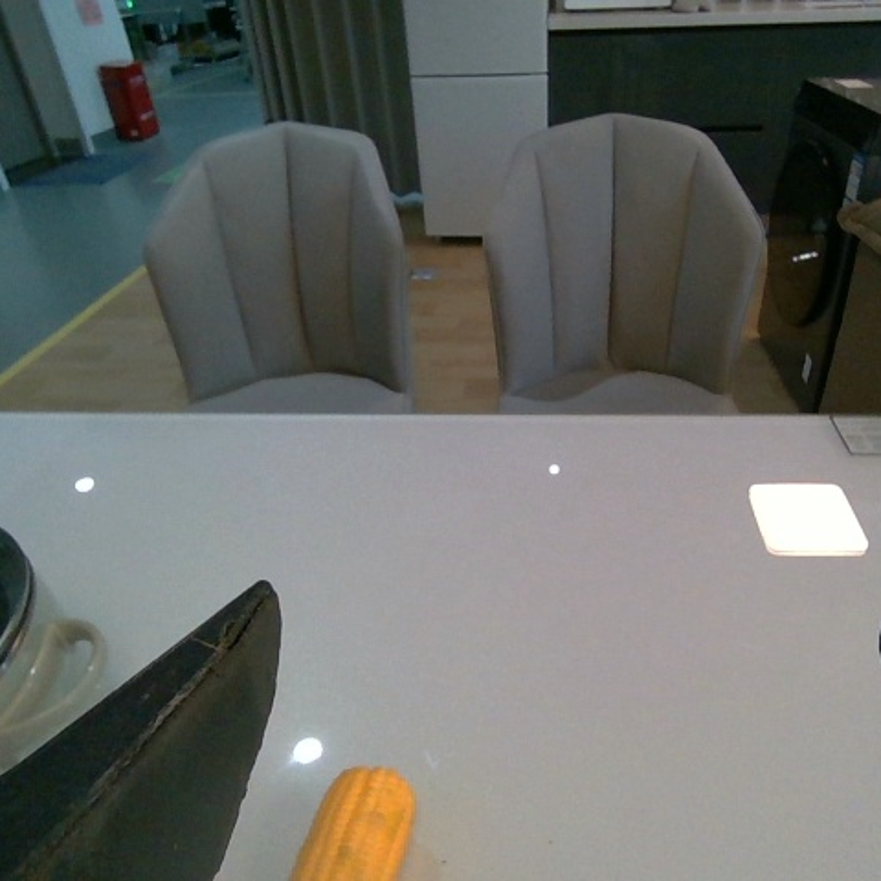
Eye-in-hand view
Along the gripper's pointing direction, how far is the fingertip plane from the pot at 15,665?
187 millimeters
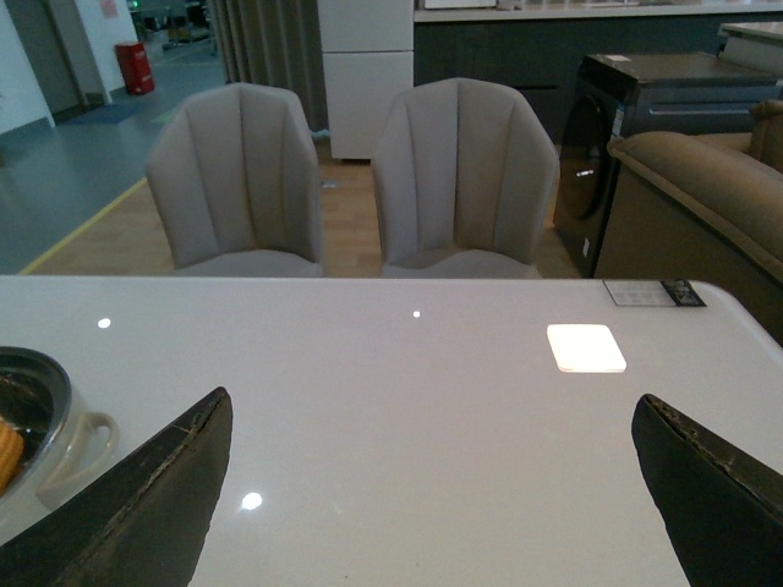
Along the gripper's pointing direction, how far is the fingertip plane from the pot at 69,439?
192 millimeters
